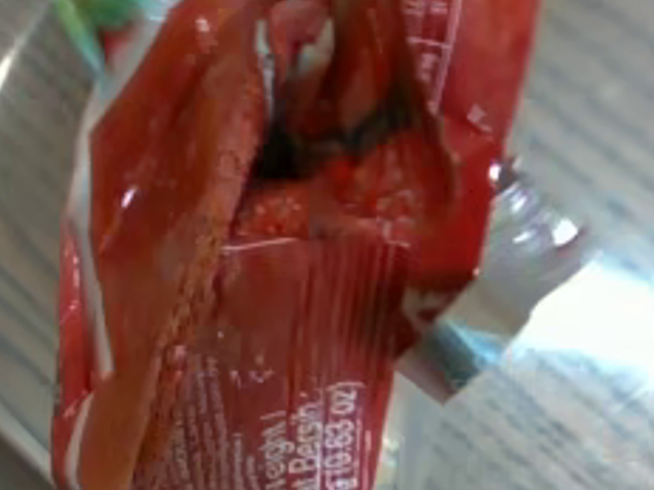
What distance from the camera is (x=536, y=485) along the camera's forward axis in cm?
17.3

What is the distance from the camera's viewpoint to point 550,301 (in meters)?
0.17

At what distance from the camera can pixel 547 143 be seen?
0.544 ft

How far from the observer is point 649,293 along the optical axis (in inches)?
6.69

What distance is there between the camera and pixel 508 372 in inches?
6.74

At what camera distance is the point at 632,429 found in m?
0.17

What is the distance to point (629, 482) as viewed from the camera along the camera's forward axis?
0.571 feet

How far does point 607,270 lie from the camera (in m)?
0.17

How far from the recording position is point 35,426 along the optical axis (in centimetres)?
16.7

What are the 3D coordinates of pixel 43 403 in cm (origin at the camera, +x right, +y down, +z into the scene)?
(-5.3, 3.0, 16.6)

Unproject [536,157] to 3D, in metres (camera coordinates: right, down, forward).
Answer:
(0.034, -0.015, 0.166)

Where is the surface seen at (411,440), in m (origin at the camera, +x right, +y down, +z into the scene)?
(0.014, 0.034, 0.170)
